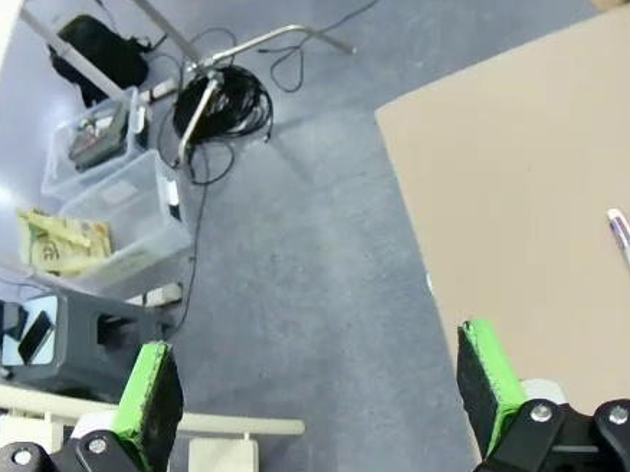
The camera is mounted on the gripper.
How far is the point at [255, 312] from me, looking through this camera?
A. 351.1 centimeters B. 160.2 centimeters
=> B.
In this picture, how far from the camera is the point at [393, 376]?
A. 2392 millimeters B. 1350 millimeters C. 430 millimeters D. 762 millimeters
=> B.
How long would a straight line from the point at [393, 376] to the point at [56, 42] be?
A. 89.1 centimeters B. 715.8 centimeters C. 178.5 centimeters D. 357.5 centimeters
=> C.
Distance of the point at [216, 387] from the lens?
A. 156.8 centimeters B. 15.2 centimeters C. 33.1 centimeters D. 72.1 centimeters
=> A.
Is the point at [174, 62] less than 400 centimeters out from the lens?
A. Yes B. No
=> A.
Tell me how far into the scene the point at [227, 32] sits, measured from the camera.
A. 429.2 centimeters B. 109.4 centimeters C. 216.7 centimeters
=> C.
